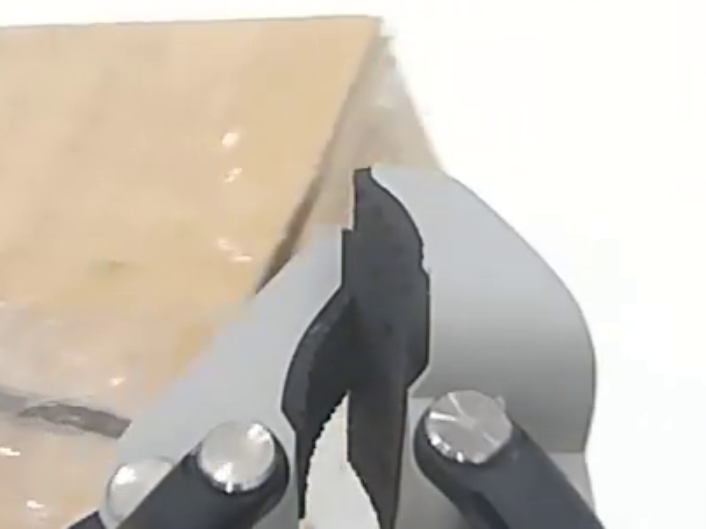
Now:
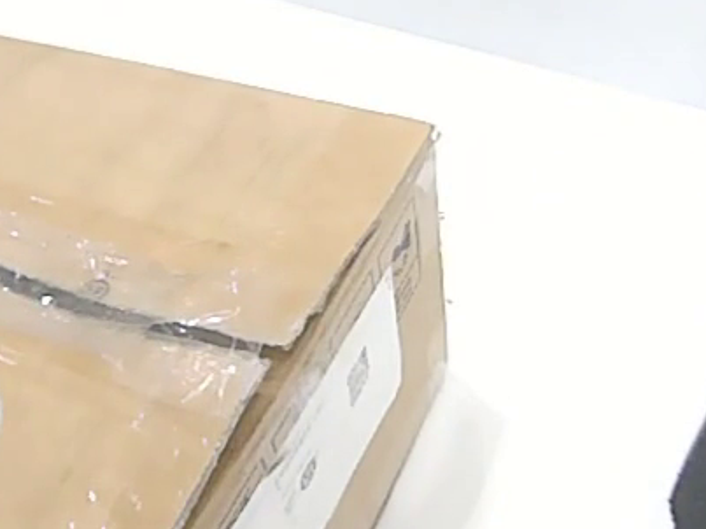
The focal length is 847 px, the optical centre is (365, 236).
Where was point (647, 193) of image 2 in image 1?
[678, 22]
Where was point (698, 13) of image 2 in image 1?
out of view
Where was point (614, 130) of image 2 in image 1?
out of view
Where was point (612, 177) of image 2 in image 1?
[631, 12]
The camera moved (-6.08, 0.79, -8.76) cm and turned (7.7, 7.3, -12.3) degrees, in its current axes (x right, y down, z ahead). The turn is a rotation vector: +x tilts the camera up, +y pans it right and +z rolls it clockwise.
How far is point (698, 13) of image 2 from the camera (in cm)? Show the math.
In image 1: out of view, so can't triangulate
Estimated depth ≈ 162.0 cm
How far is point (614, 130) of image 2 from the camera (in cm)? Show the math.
In image 1: out of view, so can't triangulate
Estimated depth ≈ 53.9 cm
